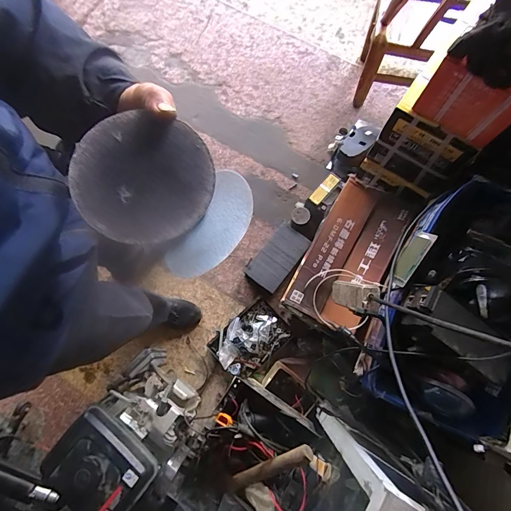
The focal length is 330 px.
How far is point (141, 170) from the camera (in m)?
0.285
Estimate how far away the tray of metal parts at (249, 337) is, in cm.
118.1
